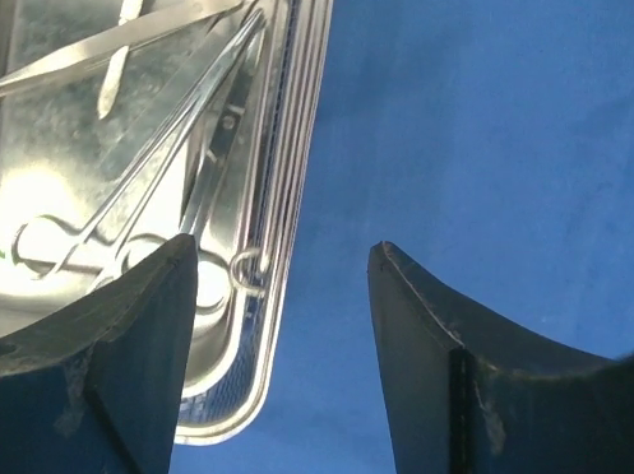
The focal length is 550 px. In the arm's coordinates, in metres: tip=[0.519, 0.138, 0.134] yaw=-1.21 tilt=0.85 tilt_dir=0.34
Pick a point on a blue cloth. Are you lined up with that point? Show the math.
Blue cloth: pixel (578, 131)
Where the gripper would land if it went straight down: (278, 232)
Offset right in the image: about 0.143 m
Offset up in the image: about 0.041 m
Image right, in the arm's axes = (cos(yaw), sin(yaw)) = (cos(-1.21), sin(-1.21)) = (0.353, -0.936)
Image up, in the arm's axes = (-sin(yaw), cos(yaw)) = (0.936, 0.353)
Move = offset right * image right + offset up * image up = 0.143 * (0.353, -0.936) + 0.041 * (0.936, 0.353) = (0.089, -0.119) m
Target = tip + move = (0.519, 0.138) + (0.089, -0.119) = (0.608, 0.019) m
Length of the move = sqrt(0.089^2 + (-0.119)^2) = 0.149 m
Lined up (within 0.02 m)? 0.149 >= 0.02, so no
